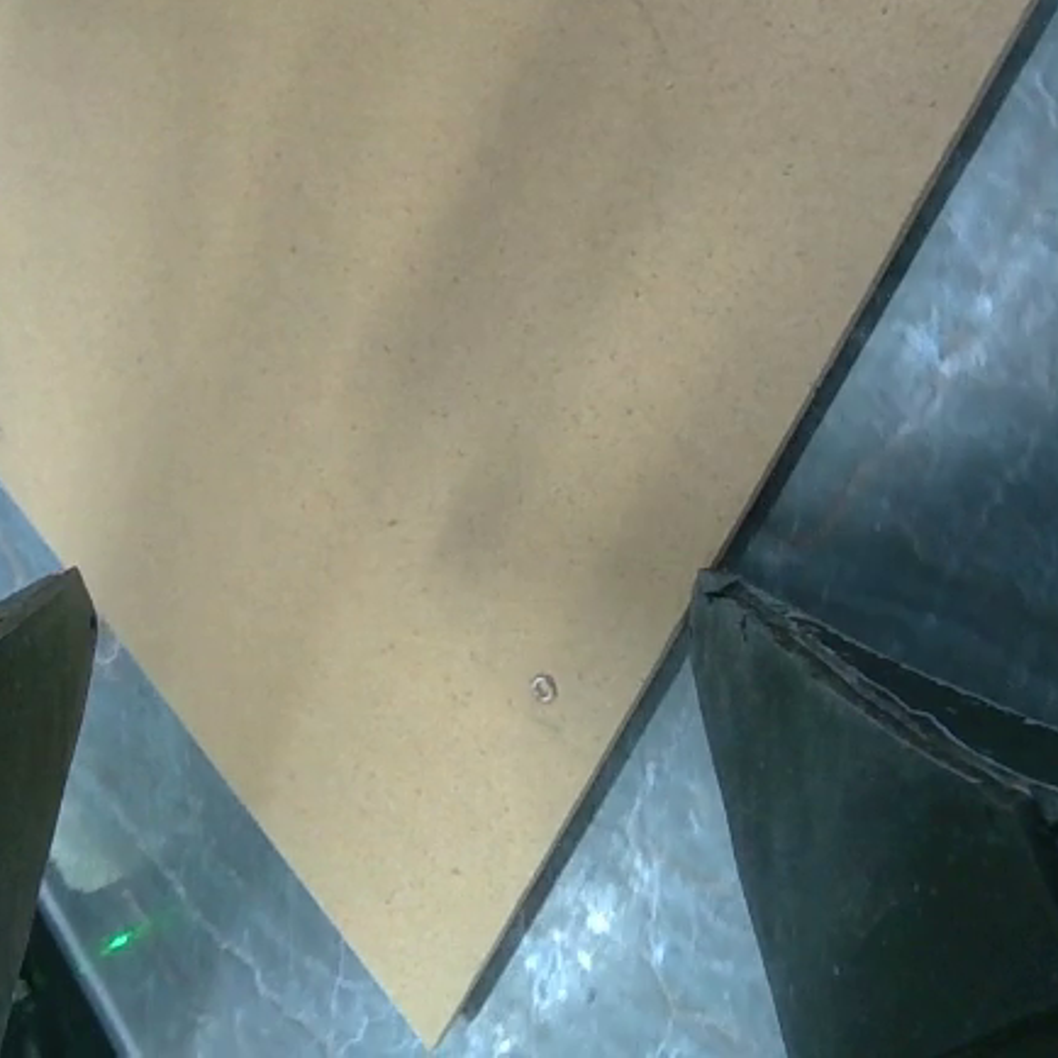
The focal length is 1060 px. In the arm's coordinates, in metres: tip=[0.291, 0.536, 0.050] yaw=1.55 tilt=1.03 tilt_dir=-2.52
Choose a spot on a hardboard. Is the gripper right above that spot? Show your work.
Hardboard: pixel (413, 181)
Spot straight below the gripper: (549, 555)
Error right in the picture ≈ -0.028 m
Error up in the picture ≈ 0.062 m
Picture right, in the arm's axes = (cos(yaw), sin(yaw)) = (cos(1.55), sin(1.55)) = (0.021, 1.000)
Picture up, in the arm's axes = (-sin(yaw), cos(yaw)) = (-1.000, 0.021)
Move = error right · picture right + error up · picture up = -0.028 · (0.021, 1.000) + 0.062 · (-1.000, 0.021) = (-0.063, -0.027) m
New position = tip + move = (0.291, 0.536) + (-0.063, -0.027) = (0.228, 0.509) m
Length of the move = √((-0.063)² + (-0.027)²) = 0.069 m
Lined up (within 0.02 m)? 0.069 ≥ 0.02, so no
